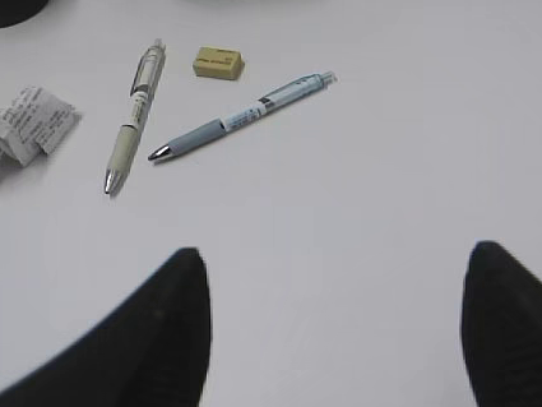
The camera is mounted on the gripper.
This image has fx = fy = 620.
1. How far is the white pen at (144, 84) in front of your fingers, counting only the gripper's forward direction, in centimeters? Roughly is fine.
34 cm
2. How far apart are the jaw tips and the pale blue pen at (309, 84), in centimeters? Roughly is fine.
34 cm
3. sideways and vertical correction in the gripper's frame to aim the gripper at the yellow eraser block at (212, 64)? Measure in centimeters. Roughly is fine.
Left: 9 cm / down: 5 cm
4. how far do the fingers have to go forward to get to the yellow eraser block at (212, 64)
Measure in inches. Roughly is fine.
14 in
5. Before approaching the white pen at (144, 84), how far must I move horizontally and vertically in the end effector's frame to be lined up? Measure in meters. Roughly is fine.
Left: 0.13 m / down: 0.06 m
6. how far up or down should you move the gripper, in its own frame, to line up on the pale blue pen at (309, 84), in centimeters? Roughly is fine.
Down: 6 cm
